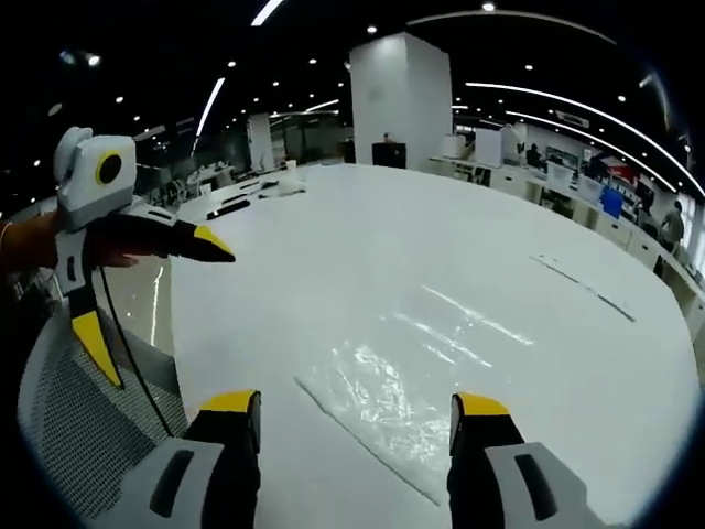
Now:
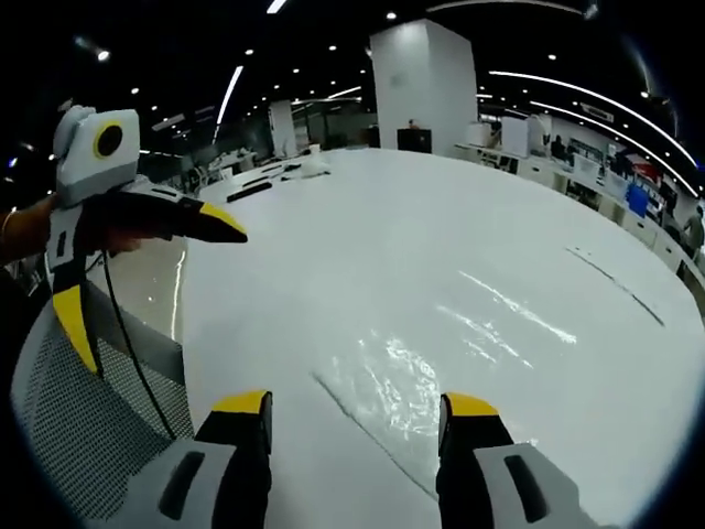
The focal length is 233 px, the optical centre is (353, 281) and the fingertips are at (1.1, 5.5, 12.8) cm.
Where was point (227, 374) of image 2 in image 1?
[218, 383]
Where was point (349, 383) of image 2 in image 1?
[326, 385]
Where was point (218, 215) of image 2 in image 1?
[209, 238]
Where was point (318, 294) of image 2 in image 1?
[298, 309]
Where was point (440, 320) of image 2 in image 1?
[406, 328]
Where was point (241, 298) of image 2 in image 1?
[228, 313]
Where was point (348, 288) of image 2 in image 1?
[324, 302]
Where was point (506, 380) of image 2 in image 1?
[467, 381]
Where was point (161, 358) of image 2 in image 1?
[157, 371]
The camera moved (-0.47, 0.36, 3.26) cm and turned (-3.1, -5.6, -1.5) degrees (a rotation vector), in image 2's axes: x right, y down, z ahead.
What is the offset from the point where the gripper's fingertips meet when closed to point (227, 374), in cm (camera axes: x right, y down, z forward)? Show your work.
In image 1: (218, 383)
Lens distortion: too large to triangulate
Depth by eye ~ 17.8 cm
Right of the camera ~ -11.5 cm
Down from the camera ~ 8.4 cm
From the fingertips = (right, down, depth) - fingertips = (-11.5, 8.4, 17.8) - (1.1, 5.5, 12.8) = (-12.6, 2.9, 5.0) cm
Between the fingers? no
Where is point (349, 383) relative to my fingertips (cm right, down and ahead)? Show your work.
In image 1: (326, 385)
Lens distortion: too large to triangulate
Depth by eye ~ 16.9 cm
Right of the camera ~ -0.3 cm
Down from the camera ~ 7.9 cm
From the fingertips = (right, down, depth) - fingertips = (-0.3, 7.9, 16.9) - (1.1, 5.5, 12.8) = (-1.4, 2.4, 4.1) cm
Between the fingers? no
